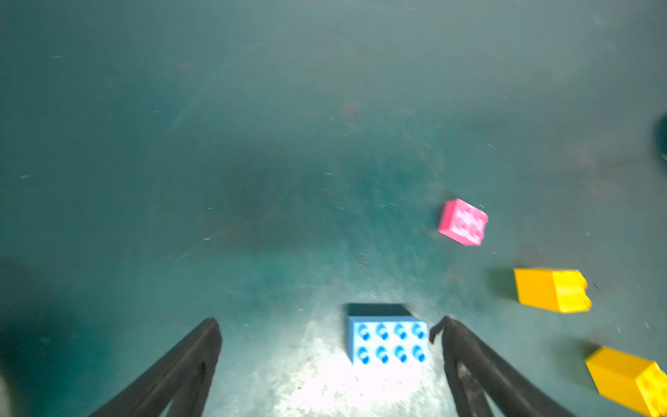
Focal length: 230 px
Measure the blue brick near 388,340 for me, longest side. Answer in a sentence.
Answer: Measured end to end, the blue brick near 388,340 is approximately 2.6 inches.
